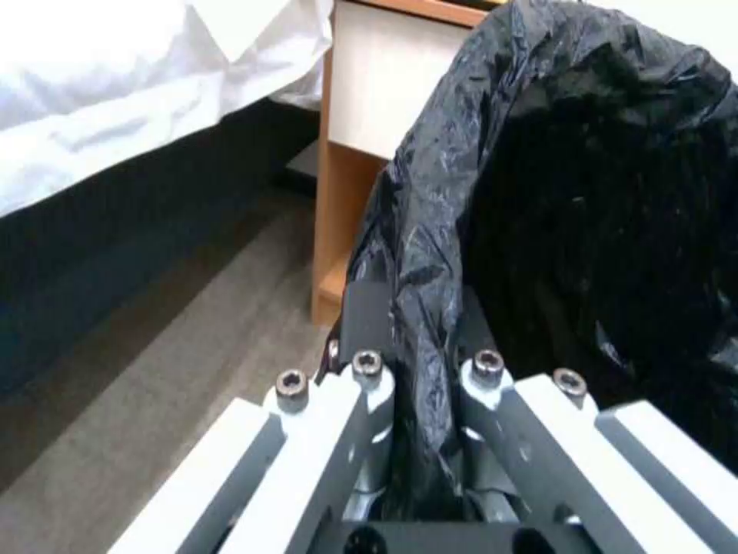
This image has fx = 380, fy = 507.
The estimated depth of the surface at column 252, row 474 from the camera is 8cm.
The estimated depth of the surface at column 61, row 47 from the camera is 22cm.
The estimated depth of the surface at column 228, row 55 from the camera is 29cm.
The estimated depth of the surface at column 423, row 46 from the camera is 46cm.
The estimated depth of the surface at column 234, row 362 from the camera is 64cm.
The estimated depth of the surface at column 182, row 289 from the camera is 74cm.
